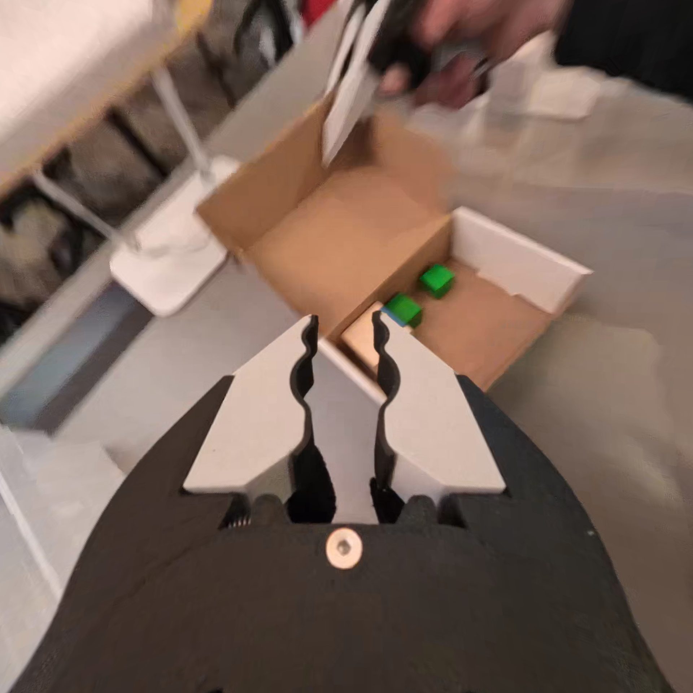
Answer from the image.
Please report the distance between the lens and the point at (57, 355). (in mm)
approximately 355 millimetres
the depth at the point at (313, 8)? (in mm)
approximately 1960 millimetres
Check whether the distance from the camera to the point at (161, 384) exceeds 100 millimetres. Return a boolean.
true
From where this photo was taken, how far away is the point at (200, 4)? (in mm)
approximately 251 millimetres
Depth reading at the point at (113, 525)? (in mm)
approximately 56 millimetres
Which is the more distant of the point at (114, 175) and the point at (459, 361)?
the point at (114, 175)
